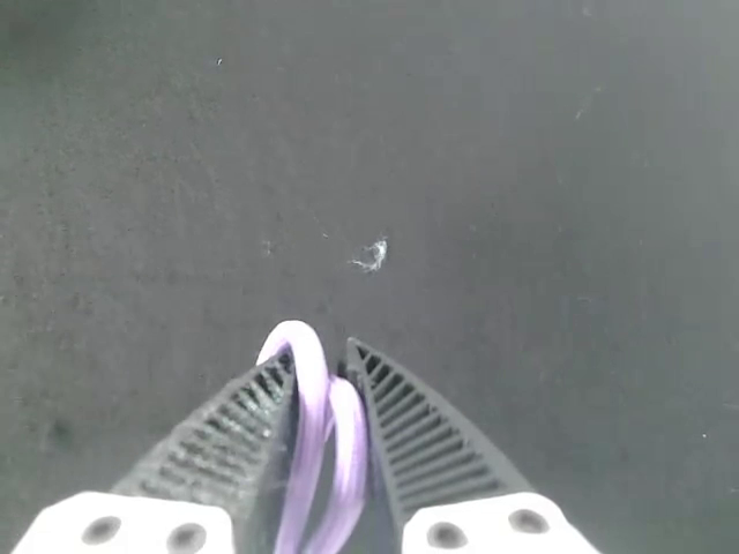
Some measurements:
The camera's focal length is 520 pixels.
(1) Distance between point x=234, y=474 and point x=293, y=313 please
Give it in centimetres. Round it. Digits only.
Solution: 16
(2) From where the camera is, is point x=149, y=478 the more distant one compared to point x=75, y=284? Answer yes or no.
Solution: No.
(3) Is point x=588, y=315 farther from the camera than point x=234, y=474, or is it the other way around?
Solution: point x=588, y=315
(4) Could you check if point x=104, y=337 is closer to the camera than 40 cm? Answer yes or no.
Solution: Yes.
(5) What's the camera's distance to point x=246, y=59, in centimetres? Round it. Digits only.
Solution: 27
